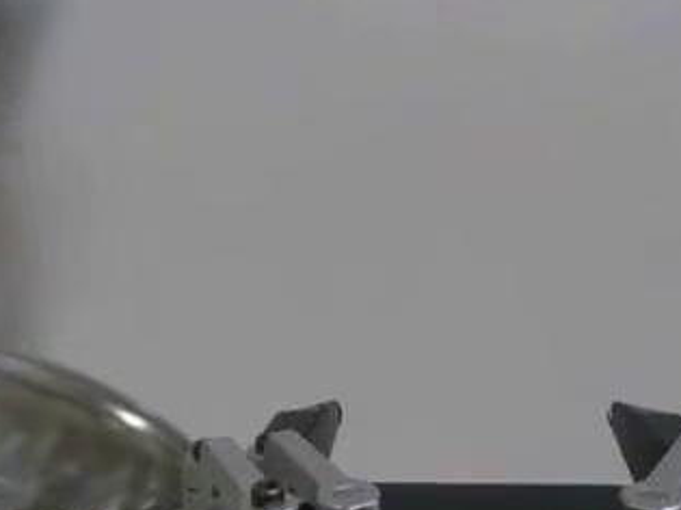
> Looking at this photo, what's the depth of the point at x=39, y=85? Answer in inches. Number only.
41.8
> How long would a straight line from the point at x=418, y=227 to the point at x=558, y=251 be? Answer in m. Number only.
0.121
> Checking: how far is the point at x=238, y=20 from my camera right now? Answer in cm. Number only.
76.1
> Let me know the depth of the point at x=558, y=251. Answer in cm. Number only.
43.9
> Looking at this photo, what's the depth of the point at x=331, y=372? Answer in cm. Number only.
56.4
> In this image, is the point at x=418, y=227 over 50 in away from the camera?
no
